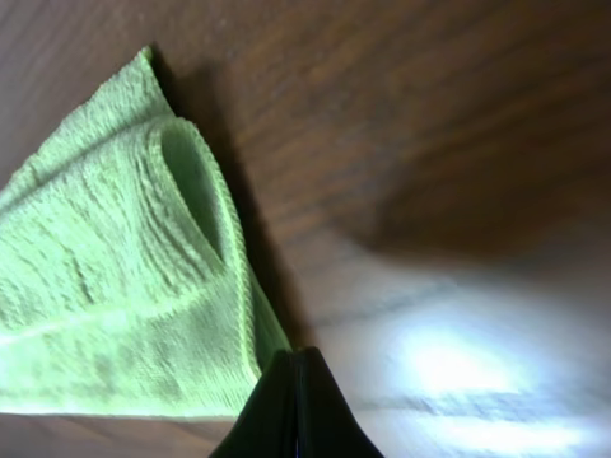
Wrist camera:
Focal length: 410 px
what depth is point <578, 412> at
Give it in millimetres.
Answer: About 99 millimetres.
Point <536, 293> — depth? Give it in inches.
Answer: About 3.8 inches.
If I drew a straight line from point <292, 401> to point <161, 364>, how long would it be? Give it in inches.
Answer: About 4.2 inches.
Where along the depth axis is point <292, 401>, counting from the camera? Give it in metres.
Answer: About 0.072 metres.
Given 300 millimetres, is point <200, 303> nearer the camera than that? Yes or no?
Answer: Yes.
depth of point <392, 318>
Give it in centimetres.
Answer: About 11.7 centimetres.
